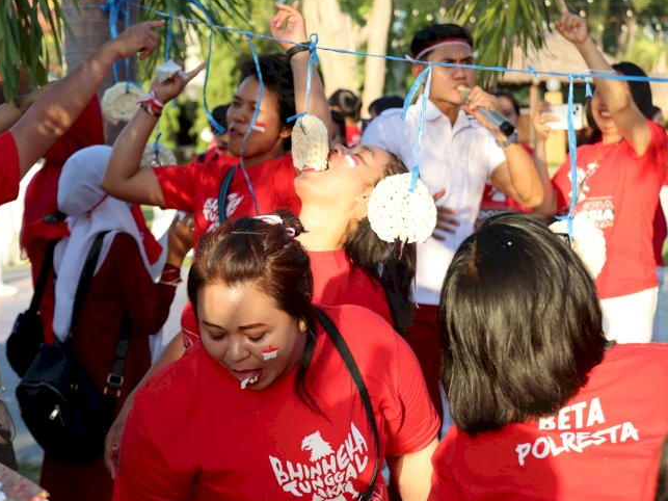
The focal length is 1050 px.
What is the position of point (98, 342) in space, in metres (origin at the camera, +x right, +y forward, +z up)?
(-0.91, 4.07, -0.36)

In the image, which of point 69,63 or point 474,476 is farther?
point 69,63

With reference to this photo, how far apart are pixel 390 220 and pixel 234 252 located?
28.7 inches

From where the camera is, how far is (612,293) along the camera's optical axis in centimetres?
481

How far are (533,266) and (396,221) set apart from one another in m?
1.03

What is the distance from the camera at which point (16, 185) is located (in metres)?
3.06

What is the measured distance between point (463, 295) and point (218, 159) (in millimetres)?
2299

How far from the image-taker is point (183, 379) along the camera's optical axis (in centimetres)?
241

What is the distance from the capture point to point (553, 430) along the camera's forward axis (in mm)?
2014

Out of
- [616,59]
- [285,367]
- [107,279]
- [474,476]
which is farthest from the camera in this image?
[616,59]

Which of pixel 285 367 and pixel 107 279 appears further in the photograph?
pixel 107 279

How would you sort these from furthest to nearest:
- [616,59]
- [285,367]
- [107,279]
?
1. [616,59]
2. [107,279]
3. [285,367]

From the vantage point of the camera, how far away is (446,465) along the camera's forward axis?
6.98 ft

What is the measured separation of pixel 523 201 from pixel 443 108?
21.7 inches

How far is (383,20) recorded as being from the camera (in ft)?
60.9

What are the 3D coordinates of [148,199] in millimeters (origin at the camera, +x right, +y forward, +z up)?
(-716, 4050, 198)

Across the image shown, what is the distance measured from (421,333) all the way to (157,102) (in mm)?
1353

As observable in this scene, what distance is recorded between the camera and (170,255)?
182 inches

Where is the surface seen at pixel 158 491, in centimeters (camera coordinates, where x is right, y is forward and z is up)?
(-40, 240, -55)

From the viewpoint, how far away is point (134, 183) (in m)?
4.02

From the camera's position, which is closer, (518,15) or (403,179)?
(403,179)

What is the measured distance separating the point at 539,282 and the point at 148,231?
305 cm

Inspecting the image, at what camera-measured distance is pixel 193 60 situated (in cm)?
3283
